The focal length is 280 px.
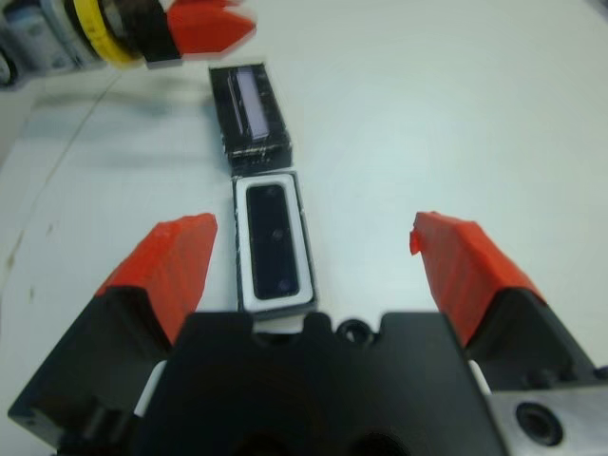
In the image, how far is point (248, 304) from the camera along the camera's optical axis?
6.78 inches

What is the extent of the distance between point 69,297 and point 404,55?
427mm

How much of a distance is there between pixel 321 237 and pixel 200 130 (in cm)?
15.8

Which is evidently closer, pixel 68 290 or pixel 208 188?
pixel 68 290

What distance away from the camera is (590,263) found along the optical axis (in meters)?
0.232

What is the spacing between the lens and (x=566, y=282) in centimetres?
22.2

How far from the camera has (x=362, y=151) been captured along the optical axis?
10.77 inches

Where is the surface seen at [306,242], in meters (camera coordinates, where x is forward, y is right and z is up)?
(0.196, -0.005, 0.002)

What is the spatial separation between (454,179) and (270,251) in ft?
0.622

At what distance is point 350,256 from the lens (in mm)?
219

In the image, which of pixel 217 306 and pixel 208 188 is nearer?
pixel 217 306

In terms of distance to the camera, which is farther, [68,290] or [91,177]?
[91,177]

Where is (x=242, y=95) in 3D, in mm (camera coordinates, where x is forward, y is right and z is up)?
(256, -64, 136)

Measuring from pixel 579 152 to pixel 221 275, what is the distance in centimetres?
38.4

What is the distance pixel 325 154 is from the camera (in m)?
0.269

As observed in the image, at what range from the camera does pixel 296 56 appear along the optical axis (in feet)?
1.114

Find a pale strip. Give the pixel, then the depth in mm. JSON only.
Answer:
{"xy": [252, 106], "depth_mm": 251}

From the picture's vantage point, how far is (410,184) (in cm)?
25.9
